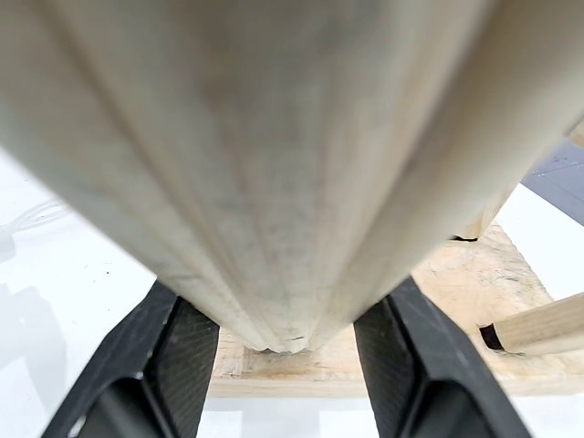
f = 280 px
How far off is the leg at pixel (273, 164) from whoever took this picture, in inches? 1.6 inches
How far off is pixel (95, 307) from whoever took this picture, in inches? 6.8 inches
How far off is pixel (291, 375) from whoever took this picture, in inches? 4.9 inches
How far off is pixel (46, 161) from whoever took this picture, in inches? 1.5 inches
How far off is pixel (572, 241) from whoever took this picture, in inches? 9.5 inches
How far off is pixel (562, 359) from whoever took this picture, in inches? 5.3 inches
